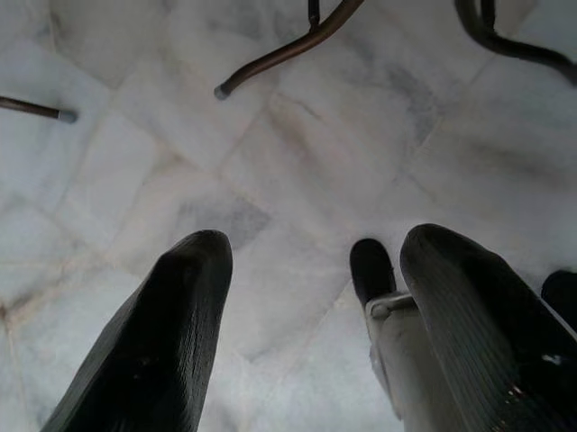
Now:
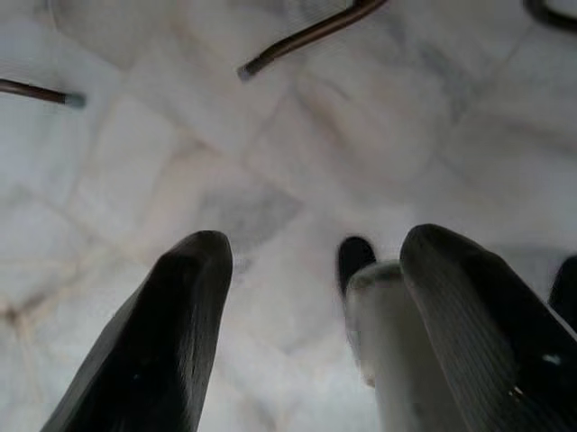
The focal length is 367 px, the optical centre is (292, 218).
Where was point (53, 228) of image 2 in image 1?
[43, 232]
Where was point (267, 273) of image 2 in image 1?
[236, 282]
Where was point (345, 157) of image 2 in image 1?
[313, 173]
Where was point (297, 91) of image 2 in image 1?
[269, 109]
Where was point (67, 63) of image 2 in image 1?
[65, 80]
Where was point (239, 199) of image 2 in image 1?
[212, 210]
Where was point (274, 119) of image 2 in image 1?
[247, 135]
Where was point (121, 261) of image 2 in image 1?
[102, 266]
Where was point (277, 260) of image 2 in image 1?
[245, 270]
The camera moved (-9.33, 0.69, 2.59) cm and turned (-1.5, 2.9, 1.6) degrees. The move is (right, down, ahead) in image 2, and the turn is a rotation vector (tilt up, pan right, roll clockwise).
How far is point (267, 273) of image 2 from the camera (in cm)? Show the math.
Match in image 1: (236, 282)
Lens distortion: small
Corrected for the turn = (236, 282) rotated by (1.5, -2.9, -1.6) degrees = (219, 274)
Disparity in x = 219 − 267 = -48 px
Pixels from centre = 219 − 292 = -73 px
Depth = (focal length × move right − pixels from centre × move ahead) ÷ disparity = (367 × (-9.33) − (-73) × 2.59) ÷ (-48) = (-3424.11 − (-189.07)) ÷ (-48) = -3235.04 ÷ (-48) = 67.4 cm
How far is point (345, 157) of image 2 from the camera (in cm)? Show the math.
Match in image 1: (313, 173)
Lens distortion: small
Corrected for the turn = (313, 173) rotated by (1.5, -2.9, -1.6) degrees = (293, 163)
Disparity in x = 293 − 345 = -52 px
Pixels from centre = 293 − 292 = 1 px
Depth = (focal length × move right − pixels from centre × move ahead) ÷ disparity = (367 × (-9.33) − 1 × 2.59) ÷ (-52) = (-3424.11 − 2.59) ÷ (-52) = -3426.7 ÷ (-52) = 65.9 cm
